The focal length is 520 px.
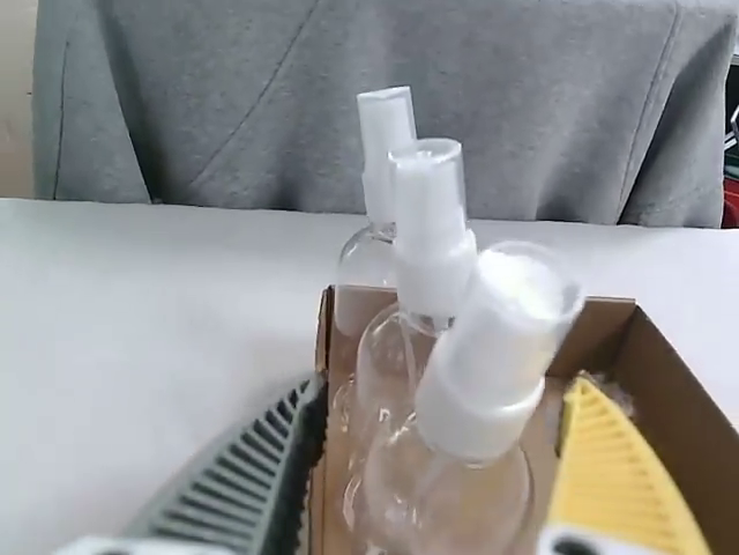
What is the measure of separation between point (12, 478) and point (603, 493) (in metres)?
0.224

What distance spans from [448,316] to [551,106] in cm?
27.5

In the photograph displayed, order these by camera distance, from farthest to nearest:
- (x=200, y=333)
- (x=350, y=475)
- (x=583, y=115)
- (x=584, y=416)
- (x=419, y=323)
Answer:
(x=583, y=115)
(x=200, y=333)
(x=350, y=475)
(x=419, y=323)
(x=584, y=416)

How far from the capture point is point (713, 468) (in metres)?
0.205

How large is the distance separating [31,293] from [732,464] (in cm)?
35.3

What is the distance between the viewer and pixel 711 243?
43.1cm

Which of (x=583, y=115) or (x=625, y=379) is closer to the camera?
(x=625, y=379)

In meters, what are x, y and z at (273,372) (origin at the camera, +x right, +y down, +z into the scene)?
(-0.050, 0.049, 0.268)

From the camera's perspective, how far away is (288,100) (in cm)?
36.3

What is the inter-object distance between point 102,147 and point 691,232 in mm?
470

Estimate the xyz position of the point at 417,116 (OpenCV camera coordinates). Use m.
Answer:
(0.033, -0.116, 0.376)

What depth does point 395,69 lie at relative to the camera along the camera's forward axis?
0.354 meters

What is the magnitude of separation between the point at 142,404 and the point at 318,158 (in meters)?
0.220

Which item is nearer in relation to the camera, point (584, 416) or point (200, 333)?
point (584, 416)

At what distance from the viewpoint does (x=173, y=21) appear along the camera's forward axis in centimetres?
33.6

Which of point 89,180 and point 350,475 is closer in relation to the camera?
point 350,475

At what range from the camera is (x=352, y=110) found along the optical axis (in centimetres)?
36.9

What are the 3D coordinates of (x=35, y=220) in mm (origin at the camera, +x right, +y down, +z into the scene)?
(-232, -40, 361)

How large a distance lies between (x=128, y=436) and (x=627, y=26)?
0.381 m

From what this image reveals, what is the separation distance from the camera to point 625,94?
0.377 meters

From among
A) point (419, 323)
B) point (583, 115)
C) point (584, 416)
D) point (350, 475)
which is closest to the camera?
point (584, 416)

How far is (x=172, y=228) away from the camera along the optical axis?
1.217 ft

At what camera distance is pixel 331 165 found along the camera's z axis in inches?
15.60
